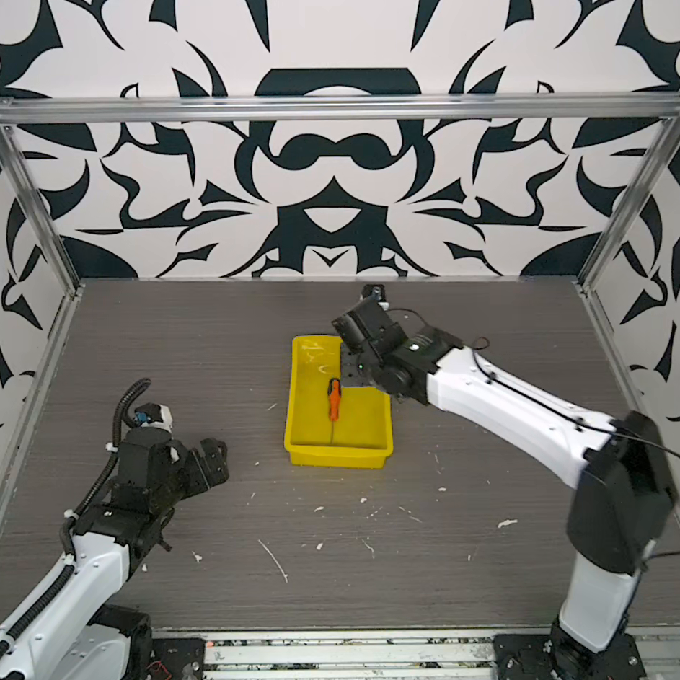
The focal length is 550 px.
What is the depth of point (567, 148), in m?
1.04
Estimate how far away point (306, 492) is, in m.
0.92
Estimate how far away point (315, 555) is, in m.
0.86
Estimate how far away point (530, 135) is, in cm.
102.2
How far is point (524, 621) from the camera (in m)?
0.80
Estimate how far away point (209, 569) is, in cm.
84.9
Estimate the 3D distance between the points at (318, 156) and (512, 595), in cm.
82.4
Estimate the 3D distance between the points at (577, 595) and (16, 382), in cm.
100.1
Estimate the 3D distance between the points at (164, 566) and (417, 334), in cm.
53.8
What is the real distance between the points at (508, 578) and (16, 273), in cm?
103.4
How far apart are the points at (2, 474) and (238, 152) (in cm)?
73.6
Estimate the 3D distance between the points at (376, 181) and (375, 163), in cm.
4.0
